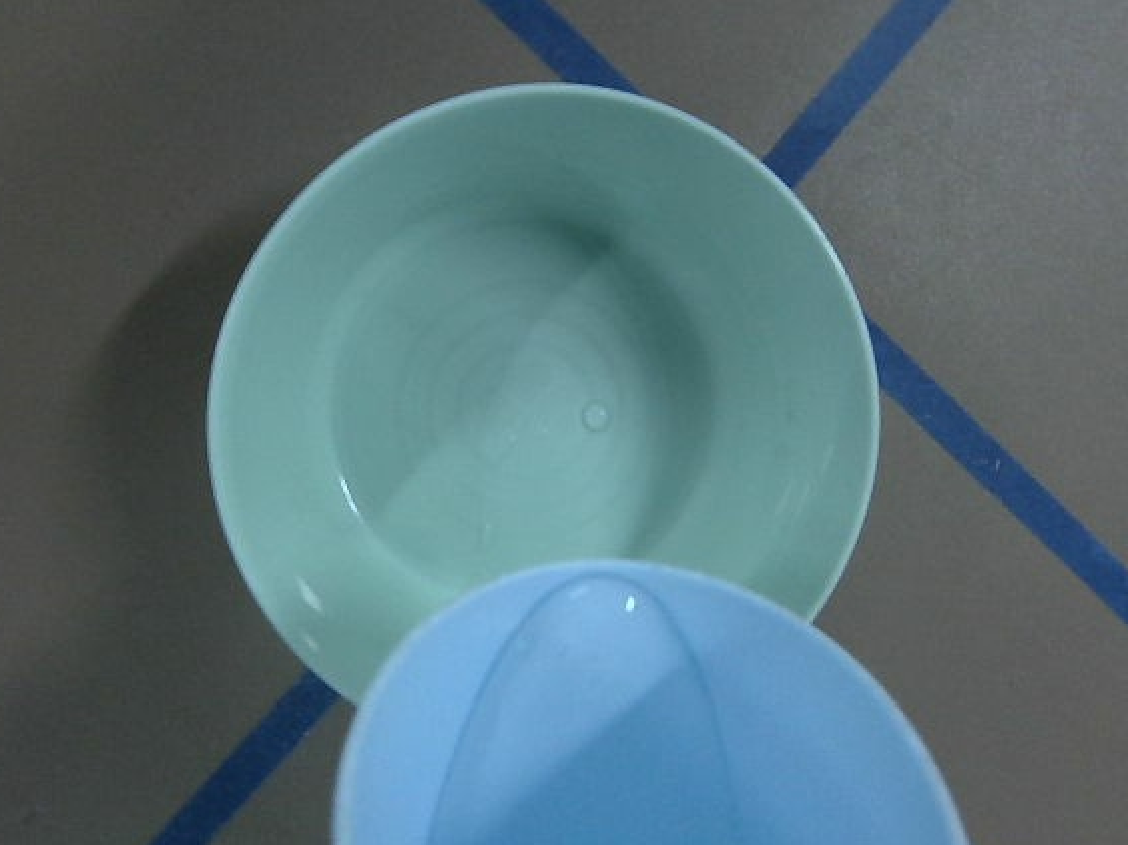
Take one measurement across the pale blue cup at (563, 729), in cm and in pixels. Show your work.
Physical size ≈ 7.8 cm
Edge pixels: (352, 729), (912, 729)
Size in pixels = 912 - 352 = 560 px
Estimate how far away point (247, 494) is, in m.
0.17
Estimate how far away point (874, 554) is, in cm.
22.1
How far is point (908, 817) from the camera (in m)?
0.13
